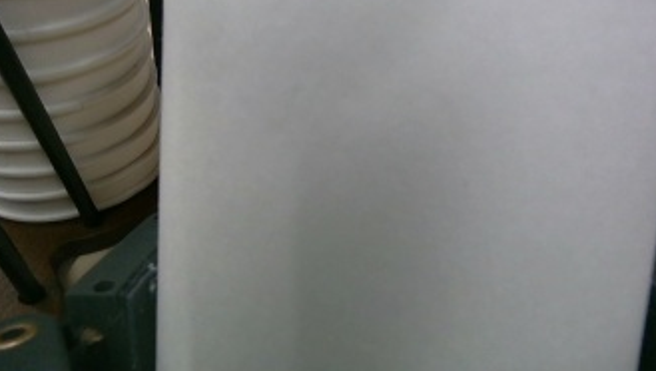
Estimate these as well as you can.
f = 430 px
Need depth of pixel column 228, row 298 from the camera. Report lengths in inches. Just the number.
2.4
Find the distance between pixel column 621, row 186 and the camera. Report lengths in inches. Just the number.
2.2
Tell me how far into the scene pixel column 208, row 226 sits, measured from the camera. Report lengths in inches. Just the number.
2.4
